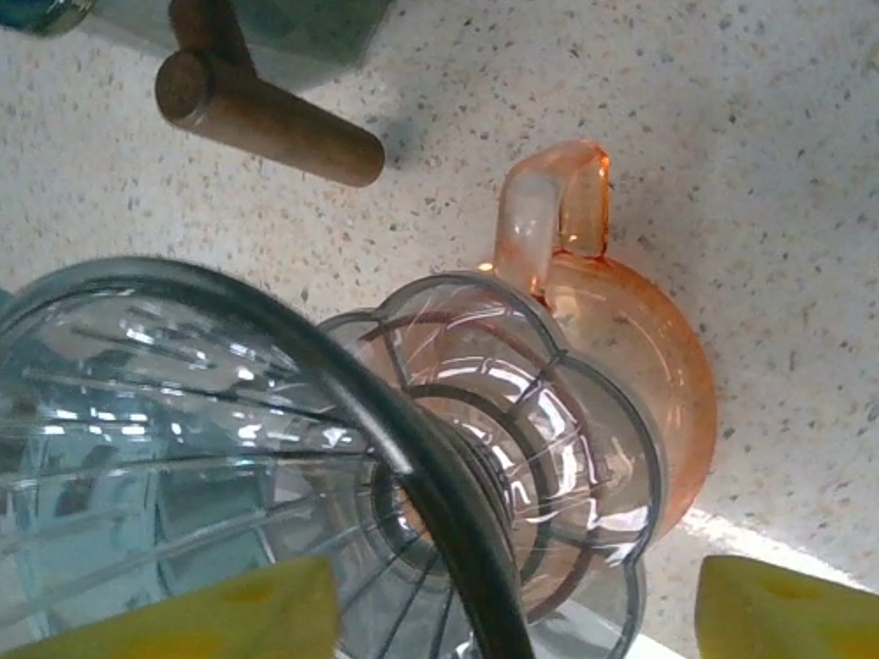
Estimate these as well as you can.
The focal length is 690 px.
Given the gripper's current pointing direction, how far ahead of the fingertips is the orange server near <653, 348>?
a) 119 mm
b) 73 mm

a)

For this image, determine the depth of the dripper near <206, 436>.
a) 77 mm
b) 291 mm
c) 187 mm
d) 120 mm

d)

Seen from my wrist camera, is the dripper near <206, 436> above or below my line, and how far in mm?

Up: 3 mm

how much do we shift the wrist sideways to center the fingers on the orange server near <653, 348>
a) left: 43 mm
b) right: 43 mm

b)

Do you need to move left to be aligned with the dripper near <206, 436>?
a) No
b) Yes

b)

